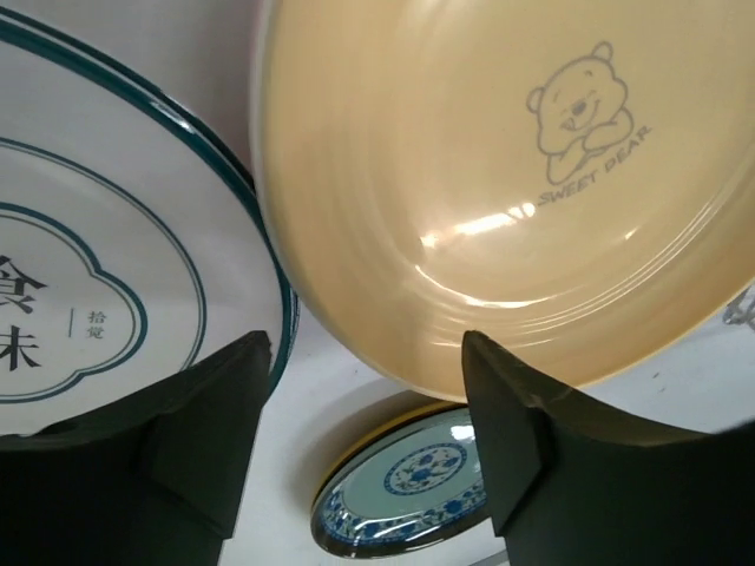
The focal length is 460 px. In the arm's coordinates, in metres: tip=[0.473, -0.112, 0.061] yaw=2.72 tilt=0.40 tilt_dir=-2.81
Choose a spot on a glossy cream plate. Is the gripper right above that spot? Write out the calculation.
Glossy cream plate: at (520, 171)
Spot straight below the gripper: (362, 339)
Offset right in the picture ≈ 0.058 m
Offset up in the picture ≈ 0.044 m
Picture right, in the arm's axes = (cos(yaw), sin(yaw)) = (cos(2.72), sin(2.72)) = (-0.912, 0.409)
Picture up, in the arm's axes = (-sin(yaw), cos(yaw)) = (-0.409, -0.912)
Move = offset right * picture right + offset up * picture up = 0.058 * (-0.912, 0.409) + 0.044 * (-0.409, -0.912) = (-0.071, -0.016) m
Target = tip + move = (0.473, -0.112) + (-0.071, -0.016) = (0.402, -0.128) m
Length of the move = sqrt((-0.071)^2 + (-0.016)^2) = 0.073 m
Lined up (within 0.02 m)? 0.073 >= 0.02, so no
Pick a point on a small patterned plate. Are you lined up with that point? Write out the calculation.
Small patterned plate: at (405, 494)
Spot straight below the gripper: (362, 339)
Offset right in the picture ≈ 0.033 m
Offset up in the picture ≈ -0.175 m
Picture right, in the arm's axes = (cos(yaw), sin(yaw)) = (cos(2.72), sin(2.72)) = (-0.912, 0.409)
Picture up, in the arm's axes = (-sin(yaw), cos(yaw)) = (-0.409, -0.912)
Move = offset right * picture right + offset up * picture up = 0.033 * (-0.912, 0.409) + (-0.175) * (-0.409, -0.912) = (0.041, 0.173) m
Target = tip + move = (0.473, -0.112) + (0.041, 0.173) = (0.514, 0.061) m
Length of the move = sqrt(0.041^2 + 0.173^2) = 0.178 m
Lined up (within 0.02 m)? 0.178 >= 0.02, so no
